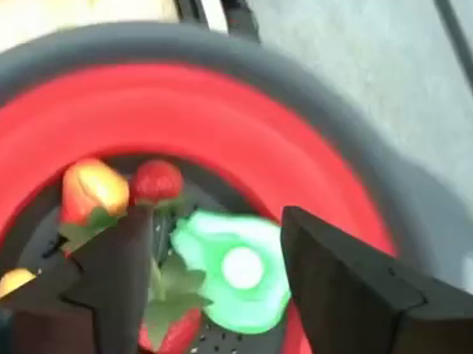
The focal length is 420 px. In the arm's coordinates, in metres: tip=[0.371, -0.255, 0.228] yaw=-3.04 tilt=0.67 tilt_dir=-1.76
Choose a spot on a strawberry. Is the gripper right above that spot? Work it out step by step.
Strawberry: at (156, 181)
Where the gripper would land: (158, 241)
Gap right in the picture ≈ -0.003 m
Gap up in the picture ≈ 0.027 m
Picture right, in the arm's axes = (cos(yaw), sin(yaw)) = (cos(-3.04), sin(-3.04)) = (-0.995, -0.101)
Picture up, in the arm's axes = (-sin(yaw), cos(yaw)) = (0.101, -0.995)
Move = gap right × picture right + gap up × picture up = -0.003 × (-0.995, -0.101) + 0.027 × (0.101, -0.995) = (0.006, -0.027) m
Goal = tip + move = (0.371, -0.255) + (0.006, -0.027) = (0.377, -0.282) m
Length of the move = √(0.006² + (-0.027)²) = 0.028 m
Lined up (within 0.02 m)? 0.028 ≥ 0.02, so no
